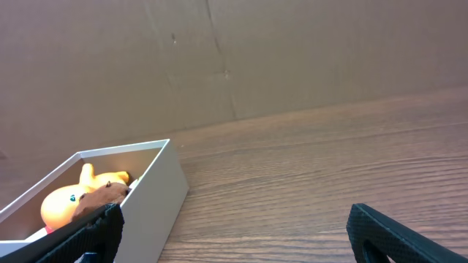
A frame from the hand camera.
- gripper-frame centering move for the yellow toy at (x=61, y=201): 221 millimeters left and 138 millimeters down
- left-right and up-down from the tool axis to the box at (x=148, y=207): 105 millimeters left and 139 millimeters down
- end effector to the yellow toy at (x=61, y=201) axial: 163 millimeters
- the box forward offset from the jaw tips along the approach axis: 157 millimeters
